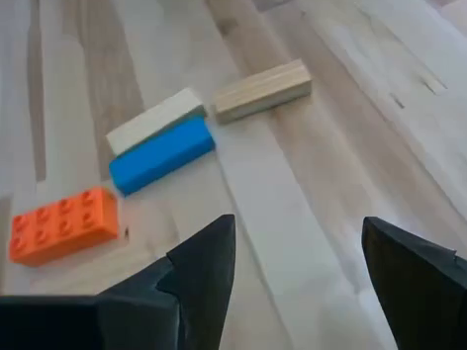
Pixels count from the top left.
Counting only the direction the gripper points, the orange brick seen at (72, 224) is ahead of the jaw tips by 8 centimeters.
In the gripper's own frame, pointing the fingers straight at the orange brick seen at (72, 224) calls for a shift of 14 centimeters left and 5 centimeters down.
